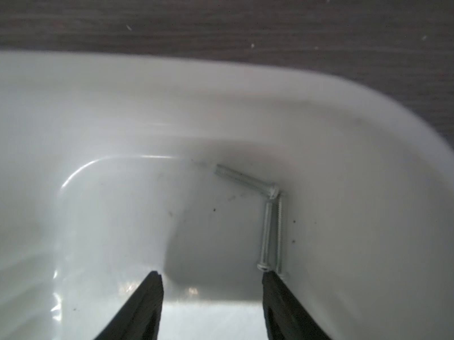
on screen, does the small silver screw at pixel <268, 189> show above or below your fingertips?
The small silver screw at pixel <268, 189> appears above the fingertips in the photo.
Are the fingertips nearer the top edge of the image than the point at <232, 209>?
No.
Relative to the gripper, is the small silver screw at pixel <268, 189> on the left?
No
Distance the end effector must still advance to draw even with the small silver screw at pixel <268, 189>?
The small silver screw at pixel <268, 189> is 2.5 centimeters ahead.
